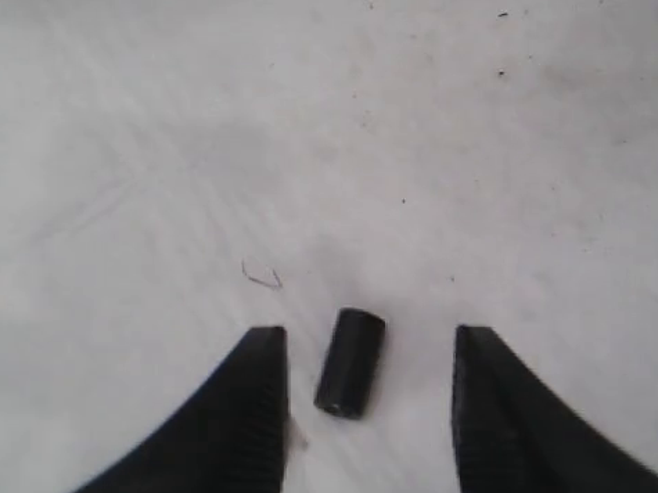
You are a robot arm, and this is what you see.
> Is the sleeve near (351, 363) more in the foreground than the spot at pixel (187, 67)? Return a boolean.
True
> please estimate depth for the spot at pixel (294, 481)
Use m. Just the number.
0.238
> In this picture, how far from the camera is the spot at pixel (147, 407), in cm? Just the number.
24.2
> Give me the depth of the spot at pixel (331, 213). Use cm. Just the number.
26.9
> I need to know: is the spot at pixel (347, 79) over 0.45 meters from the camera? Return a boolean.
False
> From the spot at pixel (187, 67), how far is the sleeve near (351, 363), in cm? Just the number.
14.2
